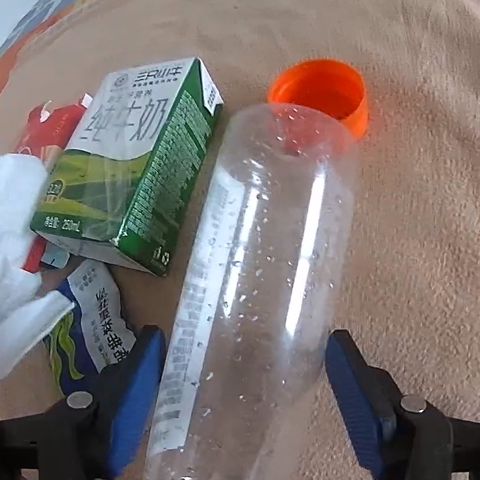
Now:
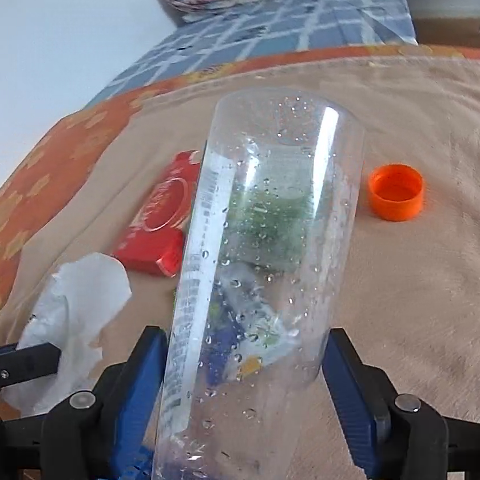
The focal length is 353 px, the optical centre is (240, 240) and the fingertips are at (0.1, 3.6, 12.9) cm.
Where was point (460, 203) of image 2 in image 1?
[433, 115]
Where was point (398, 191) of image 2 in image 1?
[327, 103]
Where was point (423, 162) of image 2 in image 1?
[361, 51]
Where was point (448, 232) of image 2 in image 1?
[418, 168]
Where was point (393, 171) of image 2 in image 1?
[314, 71]
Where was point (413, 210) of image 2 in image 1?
[355, 133]
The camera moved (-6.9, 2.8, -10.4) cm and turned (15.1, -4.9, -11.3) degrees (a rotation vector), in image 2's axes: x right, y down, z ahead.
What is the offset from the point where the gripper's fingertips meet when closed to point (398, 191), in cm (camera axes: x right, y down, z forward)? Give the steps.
In image 1: (327, 103)
Lens distortion: too large to triangulate
Depth ≈ 27.4 cm
Right of the camera ≈ 13.3 cm
Down from the camera ≈ -4.2 cm
Offset = (right, down, depth) - fingertips = (13.3, -4.2, 27.4) - (0.1, 3.6, 12.9) = (13.2, -7.8, 14.5) cm
Between the fingers? no
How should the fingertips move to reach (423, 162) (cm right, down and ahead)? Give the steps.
In image 1: (361, 51)
Lens distortion: too large to triangulate
Depth ≈ 28.9 cm
Right of the camera ≈ 16.9 cm
Down from the camera ≈ -7.2 cm
Offset = (right, down, depth) - fingertips = (16.9, -7.2, 28.9) - (0.1, 3.6, 12.9) = (16.8, -10.8, 16.0) cm
Between the fingers? no
